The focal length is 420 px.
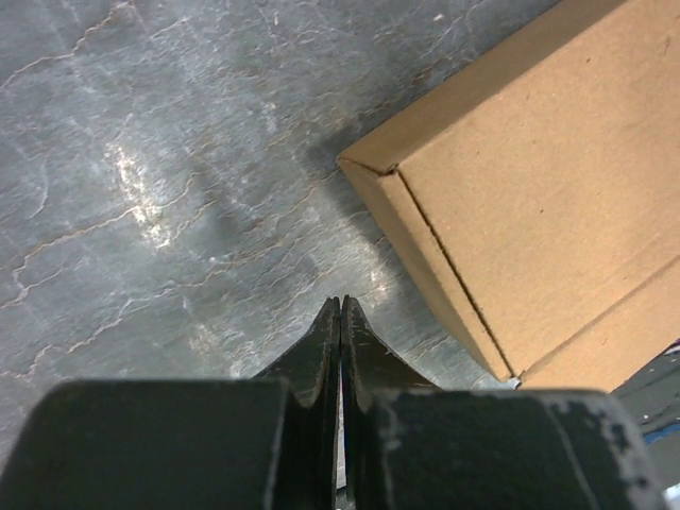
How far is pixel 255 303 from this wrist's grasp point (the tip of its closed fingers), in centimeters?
3.9

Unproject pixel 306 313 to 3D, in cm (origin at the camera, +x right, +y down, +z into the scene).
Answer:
(-1.7, 2.4, 17.5)

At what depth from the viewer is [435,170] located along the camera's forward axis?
4.55 inches

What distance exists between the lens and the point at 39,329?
0.486 ft

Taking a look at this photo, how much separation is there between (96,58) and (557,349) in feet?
0.59

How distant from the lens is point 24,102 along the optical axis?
12.8 cm

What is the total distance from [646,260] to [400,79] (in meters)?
0.11

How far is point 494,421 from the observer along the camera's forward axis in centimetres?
3.3

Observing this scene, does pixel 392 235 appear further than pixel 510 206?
Yes

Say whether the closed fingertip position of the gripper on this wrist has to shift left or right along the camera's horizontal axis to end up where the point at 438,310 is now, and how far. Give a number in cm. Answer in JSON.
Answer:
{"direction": "right", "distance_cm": 4.0}

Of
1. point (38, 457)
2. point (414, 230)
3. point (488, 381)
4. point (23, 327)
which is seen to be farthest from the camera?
point (488, 381)

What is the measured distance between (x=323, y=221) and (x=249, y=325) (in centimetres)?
5.2

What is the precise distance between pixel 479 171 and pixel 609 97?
47 mm

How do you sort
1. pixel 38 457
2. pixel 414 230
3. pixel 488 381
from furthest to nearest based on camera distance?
pixel 488 381 > pixel 414 230 > pixel 38 457

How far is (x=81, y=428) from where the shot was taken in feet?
0.11

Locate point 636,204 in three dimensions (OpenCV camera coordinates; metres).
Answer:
(0.097, -0.017, 0.138)

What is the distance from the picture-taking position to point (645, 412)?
0.838 feet

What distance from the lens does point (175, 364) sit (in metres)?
0.17

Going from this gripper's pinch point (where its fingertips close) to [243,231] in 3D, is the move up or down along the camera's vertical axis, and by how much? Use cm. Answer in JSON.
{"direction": "up", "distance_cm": 2.9}

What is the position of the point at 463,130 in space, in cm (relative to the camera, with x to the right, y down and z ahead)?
(3.2, -3.4, 11.3)

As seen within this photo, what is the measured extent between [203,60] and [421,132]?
3.02 inches

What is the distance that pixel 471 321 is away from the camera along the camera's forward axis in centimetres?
13.4

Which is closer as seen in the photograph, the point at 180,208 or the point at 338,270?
the point at 180,208

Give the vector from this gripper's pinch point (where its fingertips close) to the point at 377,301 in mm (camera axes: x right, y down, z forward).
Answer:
(16, 0, 33)

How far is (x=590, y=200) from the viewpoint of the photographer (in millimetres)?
133

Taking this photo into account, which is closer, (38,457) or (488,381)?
(38,457)

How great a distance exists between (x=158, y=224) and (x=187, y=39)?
6.3 cm
